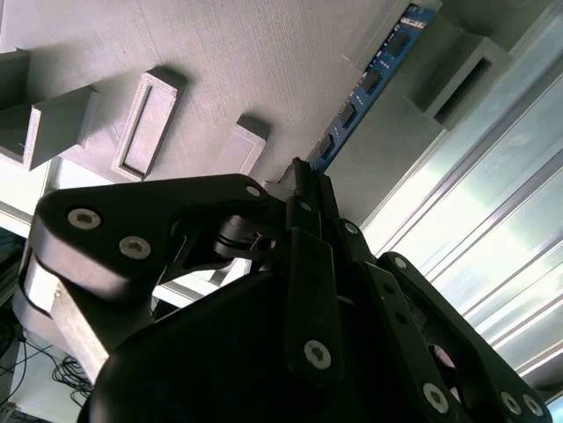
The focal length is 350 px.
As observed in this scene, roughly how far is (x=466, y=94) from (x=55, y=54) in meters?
0.190

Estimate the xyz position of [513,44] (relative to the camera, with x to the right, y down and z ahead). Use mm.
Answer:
(103, -73, 152)

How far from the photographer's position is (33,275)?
0.235 feet

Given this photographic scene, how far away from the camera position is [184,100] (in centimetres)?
17.5

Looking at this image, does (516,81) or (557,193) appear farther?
(557,193)

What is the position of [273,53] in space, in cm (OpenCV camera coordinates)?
(-0.3, -7.2, 16.0)

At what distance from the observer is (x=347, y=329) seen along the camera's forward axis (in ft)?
0.273

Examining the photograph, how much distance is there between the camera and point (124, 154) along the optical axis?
0.180 meters

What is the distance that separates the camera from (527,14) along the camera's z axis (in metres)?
0.146

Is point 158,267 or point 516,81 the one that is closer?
point 158,267

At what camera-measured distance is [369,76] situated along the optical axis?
139 mm

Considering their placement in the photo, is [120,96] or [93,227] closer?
[93,227]

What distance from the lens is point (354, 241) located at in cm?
12.0

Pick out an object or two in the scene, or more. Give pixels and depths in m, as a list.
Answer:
- grey holder tray [244, 148]: 0.173 m

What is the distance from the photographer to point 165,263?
7.4 cm

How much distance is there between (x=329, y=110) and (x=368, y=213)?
6.5 cm

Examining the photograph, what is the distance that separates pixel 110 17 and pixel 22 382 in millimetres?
2166

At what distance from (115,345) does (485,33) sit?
17.9cm
